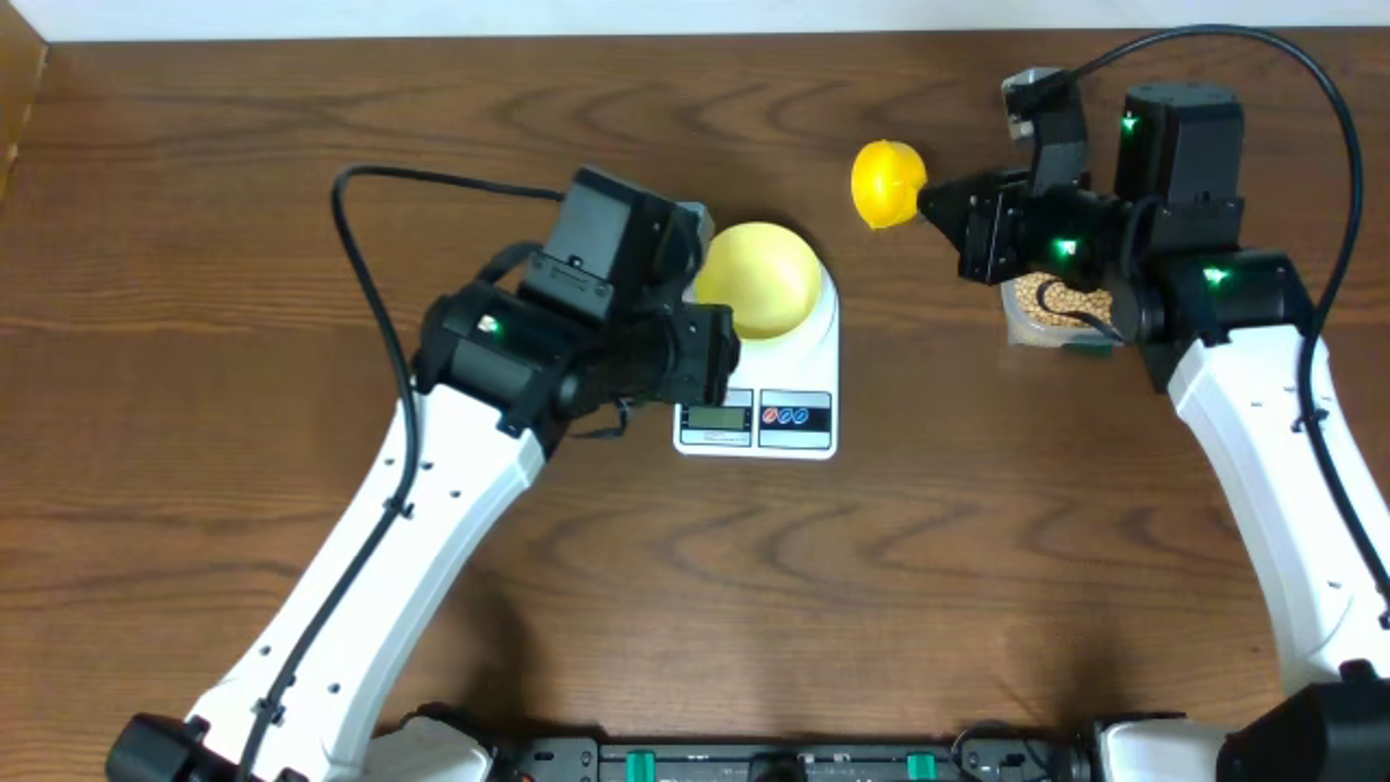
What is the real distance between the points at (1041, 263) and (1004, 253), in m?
0.024
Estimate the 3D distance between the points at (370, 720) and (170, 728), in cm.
7.8
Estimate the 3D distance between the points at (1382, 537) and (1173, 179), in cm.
21.2
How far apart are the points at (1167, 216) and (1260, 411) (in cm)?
13.0
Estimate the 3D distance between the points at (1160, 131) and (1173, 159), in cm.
2.1
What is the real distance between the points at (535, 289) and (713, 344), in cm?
13.6
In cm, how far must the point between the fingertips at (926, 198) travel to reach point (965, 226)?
3.9
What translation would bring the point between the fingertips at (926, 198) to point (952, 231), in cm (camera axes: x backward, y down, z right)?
2.6, 2.8, 1.2
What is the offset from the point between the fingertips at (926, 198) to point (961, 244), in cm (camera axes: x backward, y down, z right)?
3.5, 3.9, 1.6
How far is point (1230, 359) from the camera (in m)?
0.489
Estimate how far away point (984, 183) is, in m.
0.664
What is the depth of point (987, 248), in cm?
64.1
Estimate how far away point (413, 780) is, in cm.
56.8
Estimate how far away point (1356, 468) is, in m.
0.454
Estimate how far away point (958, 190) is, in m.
0.695
